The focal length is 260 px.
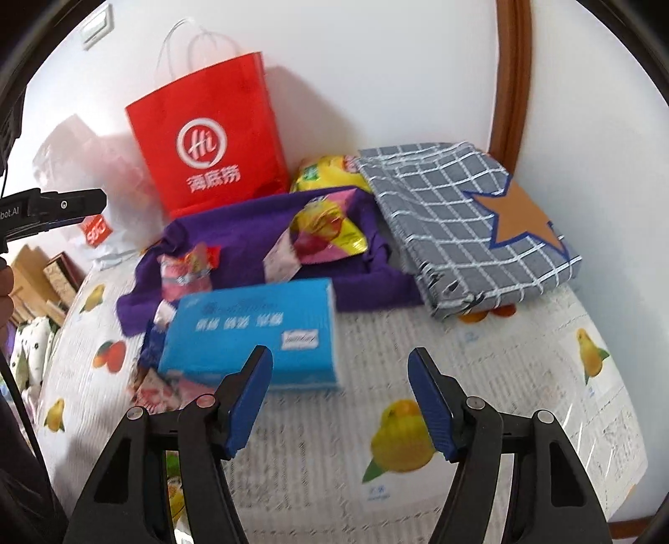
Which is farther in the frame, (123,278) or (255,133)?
(123,278)

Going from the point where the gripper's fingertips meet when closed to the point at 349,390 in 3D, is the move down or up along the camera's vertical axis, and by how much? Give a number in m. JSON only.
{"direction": "down", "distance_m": 0.054}

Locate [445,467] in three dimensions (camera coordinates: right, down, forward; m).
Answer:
(0.082, 0.141, 0.150)

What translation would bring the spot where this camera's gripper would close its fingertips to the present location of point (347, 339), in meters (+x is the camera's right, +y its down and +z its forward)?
(0.006, 0.016, 0.116)

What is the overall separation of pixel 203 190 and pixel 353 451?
420 mm

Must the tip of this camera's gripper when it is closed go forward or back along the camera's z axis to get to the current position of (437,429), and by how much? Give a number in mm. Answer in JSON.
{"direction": "back", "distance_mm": 55}

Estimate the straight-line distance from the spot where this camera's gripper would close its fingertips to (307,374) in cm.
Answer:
5.6

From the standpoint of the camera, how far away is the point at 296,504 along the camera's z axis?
0.458ft

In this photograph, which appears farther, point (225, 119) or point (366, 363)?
point (225, 119)

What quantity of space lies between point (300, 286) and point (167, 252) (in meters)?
0.273

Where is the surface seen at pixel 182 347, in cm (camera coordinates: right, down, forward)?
(-13.1, 5.1, 18.2)

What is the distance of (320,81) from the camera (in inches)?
13.58

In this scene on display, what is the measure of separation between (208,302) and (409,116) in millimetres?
471

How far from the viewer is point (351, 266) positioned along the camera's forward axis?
0.288 m

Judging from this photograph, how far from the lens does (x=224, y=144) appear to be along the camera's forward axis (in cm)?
31.3

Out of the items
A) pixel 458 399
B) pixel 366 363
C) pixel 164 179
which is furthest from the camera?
pixel 164 179

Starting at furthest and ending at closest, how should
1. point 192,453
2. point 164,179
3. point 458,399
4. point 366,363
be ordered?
point 164,179 > point 366,363 > point 458,399 > point 192,453

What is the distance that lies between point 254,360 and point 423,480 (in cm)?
16.0

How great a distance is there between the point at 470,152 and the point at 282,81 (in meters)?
0.351

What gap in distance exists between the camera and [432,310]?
24.4 centimetres

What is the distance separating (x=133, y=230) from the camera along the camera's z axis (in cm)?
35.4

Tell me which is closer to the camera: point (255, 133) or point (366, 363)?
point (366, 363)

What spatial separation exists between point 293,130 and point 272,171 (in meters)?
0.123

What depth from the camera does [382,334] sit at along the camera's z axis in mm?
245

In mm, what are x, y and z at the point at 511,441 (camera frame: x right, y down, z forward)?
(56, 51, 59)

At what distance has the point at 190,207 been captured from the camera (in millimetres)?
384

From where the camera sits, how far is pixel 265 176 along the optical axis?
36.3cm
